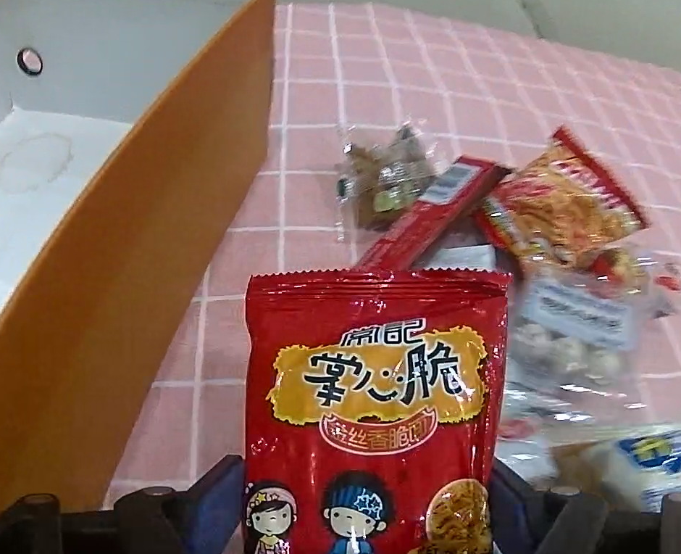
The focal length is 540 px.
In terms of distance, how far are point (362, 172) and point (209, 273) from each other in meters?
0.096

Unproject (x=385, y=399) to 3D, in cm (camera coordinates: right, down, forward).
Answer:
(1.2, 3.2, 14.0)

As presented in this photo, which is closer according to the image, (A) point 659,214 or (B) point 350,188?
(B) point 350,188

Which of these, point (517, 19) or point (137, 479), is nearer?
point (137, 479)

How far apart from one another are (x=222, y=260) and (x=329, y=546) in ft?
0.560

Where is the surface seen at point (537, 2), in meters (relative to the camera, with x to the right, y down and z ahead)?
(0.231, -0.341, 0.568)

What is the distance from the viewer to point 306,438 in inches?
5.43

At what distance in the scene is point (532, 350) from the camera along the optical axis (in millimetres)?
232

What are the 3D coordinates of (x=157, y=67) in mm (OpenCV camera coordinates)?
(-105, -122, 283)

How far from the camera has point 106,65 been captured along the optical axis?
0.289m

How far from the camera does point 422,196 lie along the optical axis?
27.3 centimetres

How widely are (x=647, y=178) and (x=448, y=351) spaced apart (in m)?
0.310

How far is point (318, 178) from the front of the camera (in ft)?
1.012

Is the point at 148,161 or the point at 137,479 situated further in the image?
the point at 137,479

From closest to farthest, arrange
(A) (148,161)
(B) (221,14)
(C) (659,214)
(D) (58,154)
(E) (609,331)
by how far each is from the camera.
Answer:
(A) (148,161), (E) (609,331), (B) (221,14), (D) (58,154), (C) (659,214)

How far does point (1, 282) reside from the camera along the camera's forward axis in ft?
0.804

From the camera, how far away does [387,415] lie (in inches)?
5.44

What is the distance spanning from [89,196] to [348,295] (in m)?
0.079

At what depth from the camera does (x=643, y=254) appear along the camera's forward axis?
0.307 meters

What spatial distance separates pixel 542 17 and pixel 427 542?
60.1 cm

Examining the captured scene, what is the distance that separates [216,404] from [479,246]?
16.5 centimetres

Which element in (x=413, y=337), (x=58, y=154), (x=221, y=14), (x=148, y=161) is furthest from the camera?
(x=58, y=154)

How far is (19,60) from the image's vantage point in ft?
0.960
